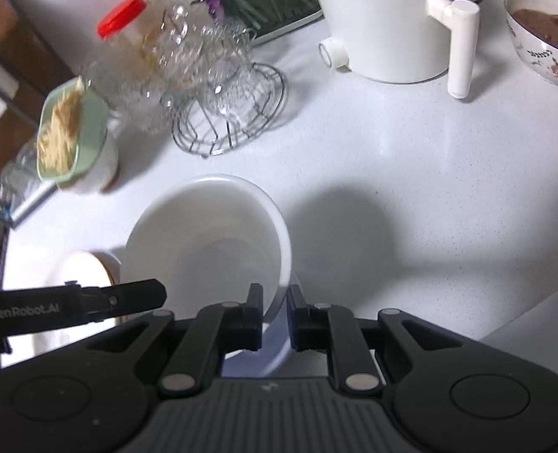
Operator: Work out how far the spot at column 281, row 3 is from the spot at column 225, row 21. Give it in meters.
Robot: 0.109 m
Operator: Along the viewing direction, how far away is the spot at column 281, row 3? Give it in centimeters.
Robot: 38.6 cm
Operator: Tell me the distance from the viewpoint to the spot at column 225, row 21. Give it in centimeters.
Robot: 34.3 cm
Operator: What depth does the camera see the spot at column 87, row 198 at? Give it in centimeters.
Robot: 44.0 cm
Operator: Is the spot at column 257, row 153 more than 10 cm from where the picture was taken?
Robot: yes
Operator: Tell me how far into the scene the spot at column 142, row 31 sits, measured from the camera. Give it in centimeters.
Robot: 35.7 cm
